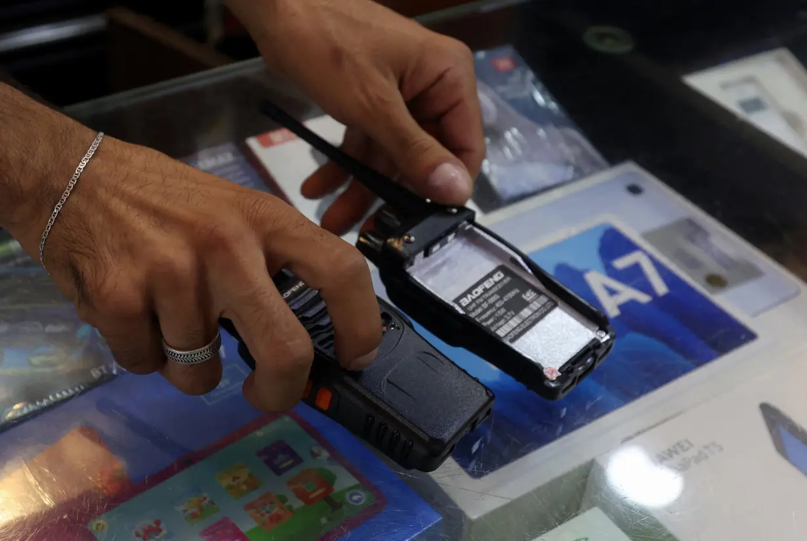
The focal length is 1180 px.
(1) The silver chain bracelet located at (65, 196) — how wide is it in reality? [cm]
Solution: 0.3 cm.
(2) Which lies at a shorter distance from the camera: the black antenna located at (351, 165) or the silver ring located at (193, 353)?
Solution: The silver ring.
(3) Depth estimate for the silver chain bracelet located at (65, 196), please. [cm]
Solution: 48.8 cm.
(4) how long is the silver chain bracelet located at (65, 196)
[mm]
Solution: 60 mm.
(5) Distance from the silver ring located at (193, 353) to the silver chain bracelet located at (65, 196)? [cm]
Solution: 8.4 cm.
